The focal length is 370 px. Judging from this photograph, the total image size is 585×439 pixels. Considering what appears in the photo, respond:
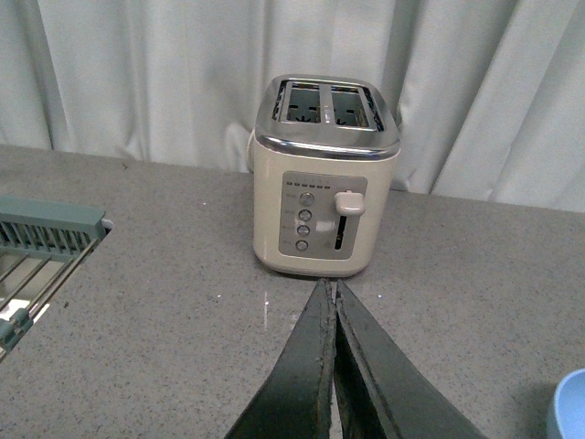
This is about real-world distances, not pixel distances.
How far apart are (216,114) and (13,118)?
39.0 cm

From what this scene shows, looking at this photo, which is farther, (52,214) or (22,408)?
(52,214)

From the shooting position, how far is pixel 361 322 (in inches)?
3.15

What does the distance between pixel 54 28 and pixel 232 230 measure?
0.409m

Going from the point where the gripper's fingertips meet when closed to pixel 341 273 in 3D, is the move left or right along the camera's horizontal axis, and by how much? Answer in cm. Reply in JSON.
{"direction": "right", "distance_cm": 4.9}

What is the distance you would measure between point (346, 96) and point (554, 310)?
14.69 inches

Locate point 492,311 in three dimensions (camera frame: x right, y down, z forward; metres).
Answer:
(0.241, 0.104, 0.436)

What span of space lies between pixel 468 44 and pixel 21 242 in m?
0.729

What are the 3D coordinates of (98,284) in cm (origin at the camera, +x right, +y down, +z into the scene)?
(-23.0, 7.1, 43.0)

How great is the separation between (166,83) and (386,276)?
0.461m

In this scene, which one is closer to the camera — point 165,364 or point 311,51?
point 165,364

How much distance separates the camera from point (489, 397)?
34.6 centimetres

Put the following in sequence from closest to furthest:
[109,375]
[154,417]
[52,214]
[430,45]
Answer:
[154,417], [109,375], [430,45], [52,214]

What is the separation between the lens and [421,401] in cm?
6.0

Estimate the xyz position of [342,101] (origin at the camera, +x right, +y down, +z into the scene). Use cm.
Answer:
(6.5, -16.1, 47.3)

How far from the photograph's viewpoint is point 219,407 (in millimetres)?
321

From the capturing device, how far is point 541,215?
0.621m

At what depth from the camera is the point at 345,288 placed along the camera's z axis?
0.093m

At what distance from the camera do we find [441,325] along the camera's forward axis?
414mm

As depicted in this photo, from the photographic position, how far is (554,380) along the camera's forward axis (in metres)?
0.365

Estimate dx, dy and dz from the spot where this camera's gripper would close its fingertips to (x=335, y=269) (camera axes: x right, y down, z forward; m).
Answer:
(0.040, 0.034, 0.330)

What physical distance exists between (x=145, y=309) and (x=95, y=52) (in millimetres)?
430

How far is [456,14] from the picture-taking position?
1.525ft

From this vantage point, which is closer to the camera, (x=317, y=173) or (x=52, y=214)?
(x=317, y=173)

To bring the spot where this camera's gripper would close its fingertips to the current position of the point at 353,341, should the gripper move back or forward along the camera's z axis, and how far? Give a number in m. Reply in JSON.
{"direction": "back", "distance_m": 0.027}

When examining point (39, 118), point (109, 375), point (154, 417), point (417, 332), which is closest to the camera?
point (154, 417)

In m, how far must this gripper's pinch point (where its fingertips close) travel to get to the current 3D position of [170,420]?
0.280
